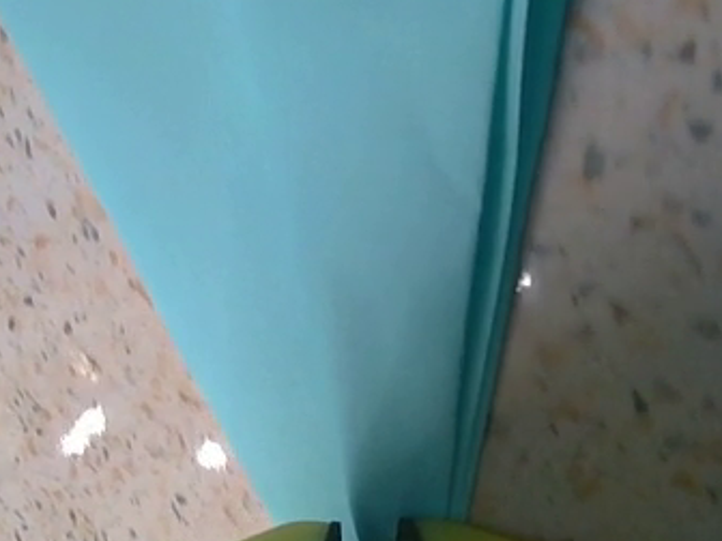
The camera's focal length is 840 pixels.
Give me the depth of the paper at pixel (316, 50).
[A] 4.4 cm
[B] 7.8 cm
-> [B]
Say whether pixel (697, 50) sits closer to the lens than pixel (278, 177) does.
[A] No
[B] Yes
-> [B]
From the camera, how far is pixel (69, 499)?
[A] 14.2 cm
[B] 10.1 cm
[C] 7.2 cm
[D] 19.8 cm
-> [A]
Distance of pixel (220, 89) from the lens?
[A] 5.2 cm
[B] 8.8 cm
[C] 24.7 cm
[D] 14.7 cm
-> [B]
